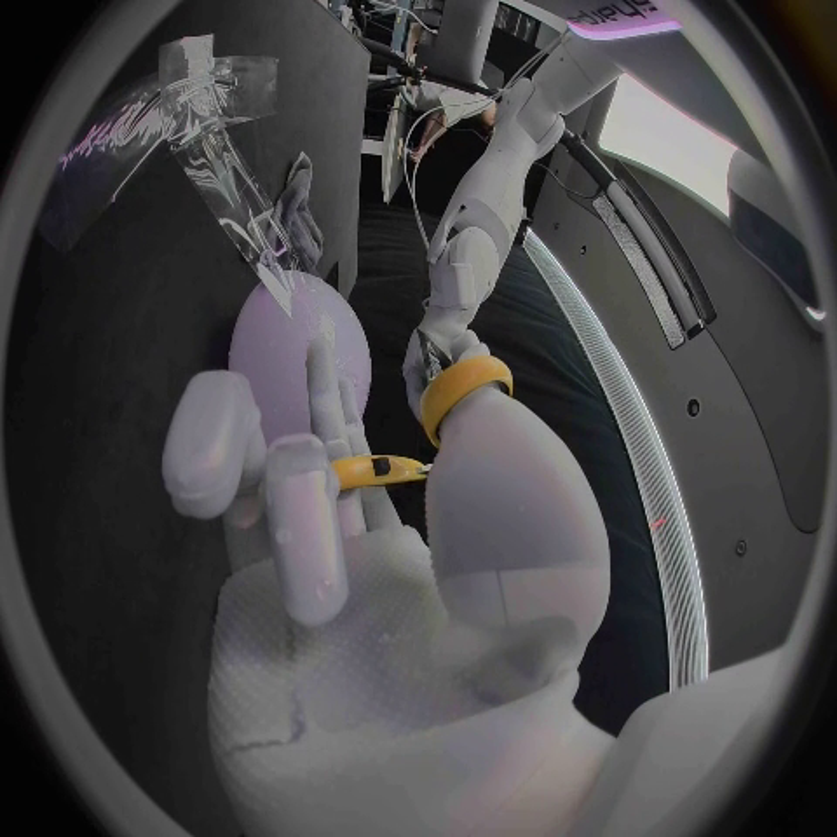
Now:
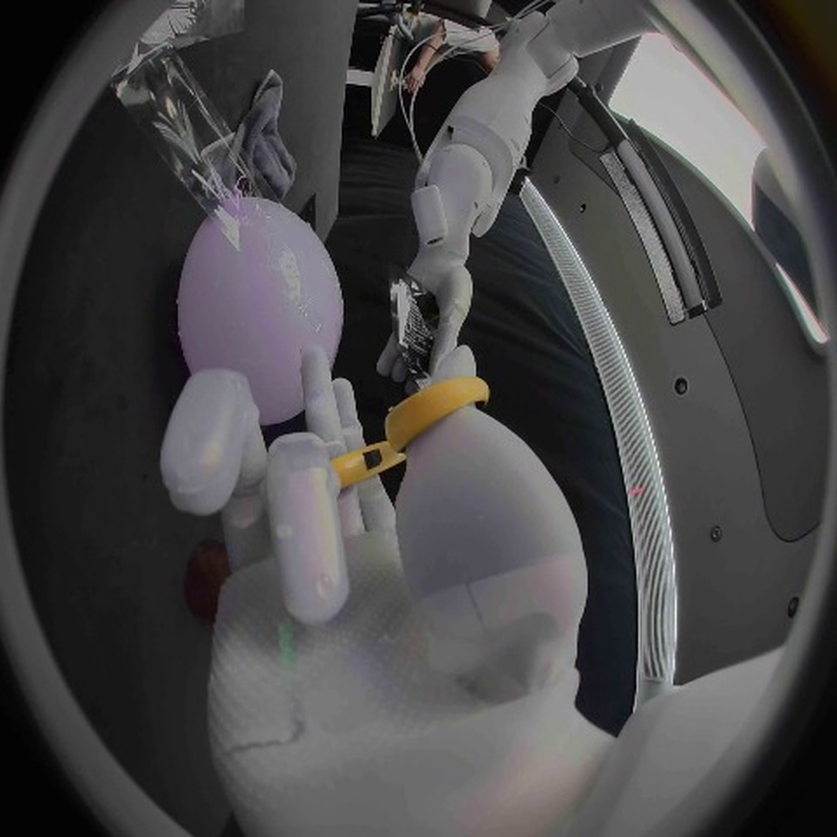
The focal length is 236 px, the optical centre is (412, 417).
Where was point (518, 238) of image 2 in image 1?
[525, 287]
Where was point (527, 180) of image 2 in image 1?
[529, 230]
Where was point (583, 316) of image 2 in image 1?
[592, 355]
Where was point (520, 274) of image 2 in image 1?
[529, 323]
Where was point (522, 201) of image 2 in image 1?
[525, 251]
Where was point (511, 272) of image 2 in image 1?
[520, 322]
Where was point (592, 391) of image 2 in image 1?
[606, 428]
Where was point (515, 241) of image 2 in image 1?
[522, 291]
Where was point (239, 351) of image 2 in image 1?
[287, 400]
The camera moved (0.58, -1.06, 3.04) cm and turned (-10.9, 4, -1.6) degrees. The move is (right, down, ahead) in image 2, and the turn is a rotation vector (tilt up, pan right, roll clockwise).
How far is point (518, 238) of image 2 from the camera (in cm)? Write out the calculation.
Same point in image 1: (525, 287)
Lens distortion: too large to triangulate
Depth by eye ≈ 164.6 cm
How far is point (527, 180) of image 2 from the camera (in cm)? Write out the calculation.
Same point in image 1: (529, 230)
Lens distortion: too large to triangulate
Depth by eye ≈ 195.7 cm
